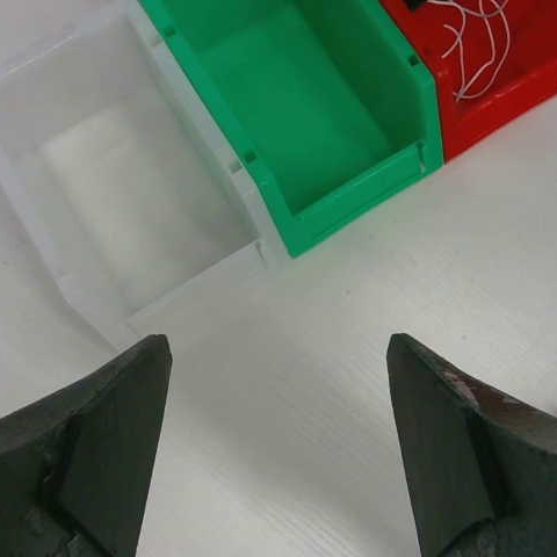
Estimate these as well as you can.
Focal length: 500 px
(1) Based on this wrist cam shot, is the red tray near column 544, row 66 left of where the TCP is now? Yes or no?
Solution: no
(2) How far left or right of the fingertips is the glossy green bin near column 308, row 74 (cm)?
Solution: right: 2.1 centimetres
(3) Depth estimate for the glossy green bin, please. In cm, please.
Solution: roughly 36.9 centimetres
